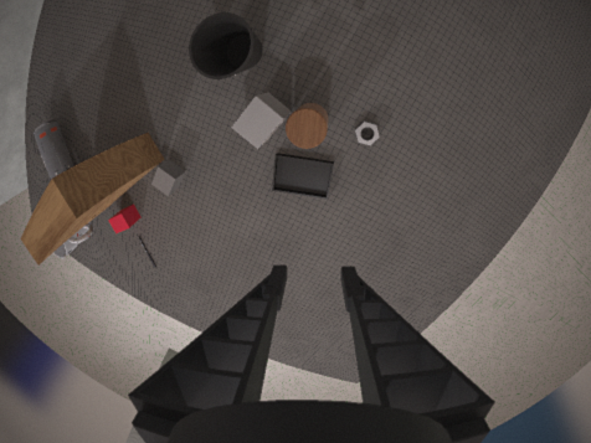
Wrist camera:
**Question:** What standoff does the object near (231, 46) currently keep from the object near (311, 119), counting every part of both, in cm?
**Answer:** 7 centimetres

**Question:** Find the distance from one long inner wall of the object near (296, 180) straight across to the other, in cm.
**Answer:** 4 centimetres

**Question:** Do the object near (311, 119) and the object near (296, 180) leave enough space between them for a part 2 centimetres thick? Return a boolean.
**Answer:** True

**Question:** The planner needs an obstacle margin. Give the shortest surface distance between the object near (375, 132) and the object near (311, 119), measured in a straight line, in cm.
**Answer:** 3 centimetres

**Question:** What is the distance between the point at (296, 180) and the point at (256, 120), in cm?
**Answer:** 11 centimetres

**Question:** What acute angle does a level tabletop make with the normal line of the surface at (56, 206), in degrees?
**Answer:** 90°

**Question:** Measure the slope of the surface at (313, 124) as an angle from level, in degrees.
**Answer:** 0°

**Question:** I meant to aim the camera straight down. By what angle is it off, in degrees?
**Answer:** 31°

